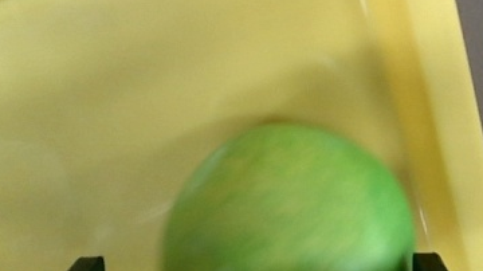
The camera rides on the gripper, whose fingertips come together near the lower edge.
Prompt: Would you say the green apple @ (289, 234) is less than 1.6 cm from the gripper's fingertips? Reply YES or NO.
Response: NO

